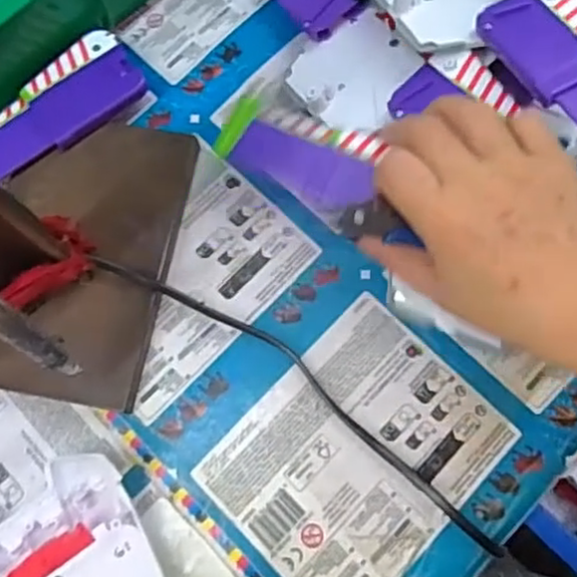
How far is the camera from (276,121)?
0.358 m

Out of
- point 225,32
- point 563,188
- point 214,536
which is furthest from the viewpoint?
point 225,32

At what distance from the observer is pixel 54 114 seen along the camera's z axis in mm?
384

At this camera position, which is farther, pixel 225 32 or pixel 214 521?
pixel 225 32

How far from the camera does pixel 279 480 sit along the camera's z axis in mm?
355

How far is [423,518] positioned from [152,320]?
0.174 m

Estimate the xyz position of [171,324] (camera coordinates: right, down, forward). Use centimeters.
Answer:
(-6.4, 1.9, 37.5)

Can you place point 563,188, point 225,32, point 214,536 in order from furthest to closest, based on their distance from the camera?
point 225,32 > point 214,536 > point 563,188

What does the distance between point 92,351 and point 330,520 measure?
151 millimetres

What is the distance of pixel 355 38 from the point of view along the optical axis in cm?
37.9

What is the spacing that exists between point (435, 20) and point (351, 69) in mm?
56

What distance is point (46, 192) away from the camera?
379 millimetres

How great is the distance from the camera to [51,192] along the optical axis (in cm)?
37.9

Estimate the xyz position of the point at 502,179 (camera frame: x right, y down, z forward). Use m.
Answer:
(0.093, -0.047, 0.283)

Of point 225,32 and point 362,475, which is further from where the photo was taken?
point 225,32

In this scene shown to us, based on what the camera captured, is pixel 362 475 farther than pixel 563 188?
Yes

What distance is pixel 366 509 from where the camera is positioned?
1.146 feet

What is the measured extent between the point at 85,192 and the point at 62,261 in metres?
0.057

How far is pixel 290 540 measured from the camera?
348 millimetres

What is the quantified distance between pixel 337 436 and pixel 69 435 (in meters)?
0.141

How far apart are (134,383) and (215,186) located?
0.120 m

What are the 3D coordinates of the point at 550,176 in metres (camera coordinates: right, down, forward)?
(0.114, -0.049, 0.285)

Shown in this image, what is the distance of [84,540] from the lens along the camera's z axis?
331 millimetres
